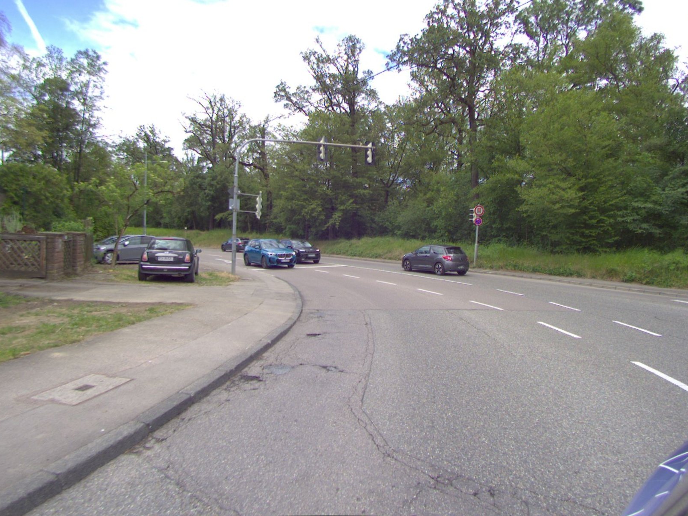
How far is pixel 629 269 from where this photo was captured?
59.6 feet

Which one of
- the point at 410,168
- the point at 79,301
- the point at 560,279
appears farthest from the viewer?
the point at 410,168

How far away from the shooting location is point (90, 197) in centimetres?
2968

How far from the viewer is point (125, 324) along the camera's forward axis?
651cm

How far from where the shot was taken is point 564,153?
859 inches

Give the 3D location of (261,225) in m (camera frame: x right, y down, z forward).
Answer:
(-11.46, -4.35, 58.48)

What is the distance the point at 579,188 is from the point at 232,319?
771 inches

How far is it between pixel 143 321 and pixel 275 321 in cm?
222

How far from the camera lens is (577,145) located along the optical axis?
21.6 m

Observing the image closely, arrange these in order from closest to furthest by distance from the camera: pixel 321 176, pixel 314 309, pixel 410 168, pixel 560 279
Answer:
pixel 314 309
pixel 560 279
pixel 321 176
pixel 410 168

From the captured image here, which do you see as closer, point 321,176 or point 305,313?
point 305,313

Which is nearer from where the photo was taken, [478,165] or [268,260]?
[268,260]

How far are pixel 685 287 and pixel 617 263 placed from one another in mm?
3103

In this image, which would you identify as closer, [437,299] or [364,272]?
[437,299]

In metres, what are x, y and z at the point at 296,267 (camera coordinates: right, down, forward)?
(-2.70, 0.52, 23.92)

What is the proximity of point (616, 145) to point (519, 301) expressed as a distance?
1805 centimetres

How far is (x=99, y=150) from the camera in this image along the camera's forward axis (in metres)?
31.6

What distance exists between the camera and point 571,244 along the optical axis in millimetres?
22163

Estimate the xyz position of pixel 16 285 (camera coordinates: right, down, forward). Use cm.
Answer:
(-757, 60, 962)

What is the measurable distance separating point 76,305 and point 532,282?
1610 centimetres

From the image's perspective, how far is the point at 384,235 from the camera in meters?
34.7

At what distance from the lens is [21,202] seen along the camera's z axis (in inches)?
620

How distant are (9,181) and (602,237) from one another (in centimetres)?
2619
